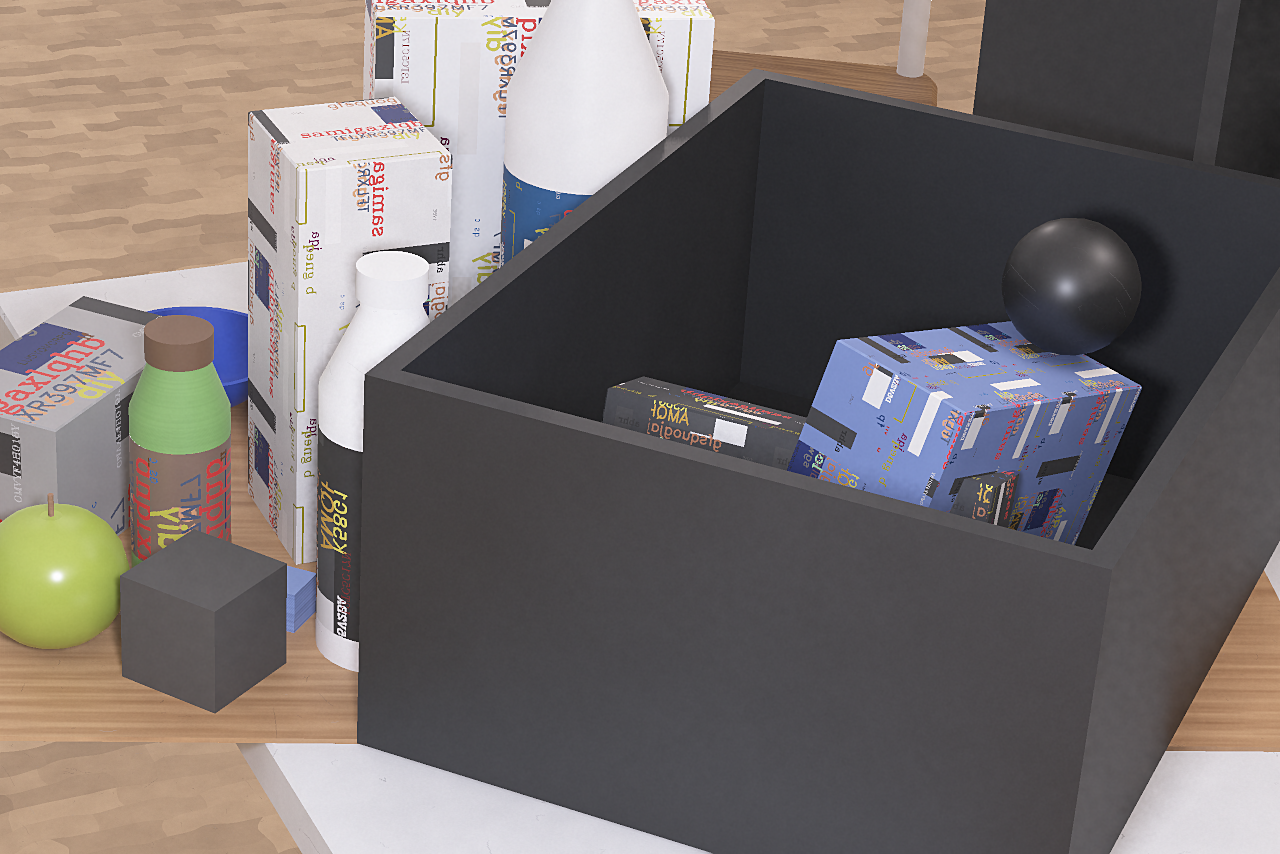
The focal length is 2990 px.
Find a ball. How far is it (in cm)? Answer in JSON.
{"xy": [1071, 286], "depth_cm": 130.6}
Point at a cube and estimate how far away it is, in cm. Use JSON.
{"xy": [203, 620], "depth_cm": 122.9}
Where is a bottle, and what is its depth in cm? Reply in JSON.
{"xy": [178, 439], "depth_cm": 129.1}
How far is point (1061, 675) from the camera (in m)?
1.080
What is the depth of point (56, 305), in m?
1.593
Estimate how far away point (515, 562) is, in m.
1.162
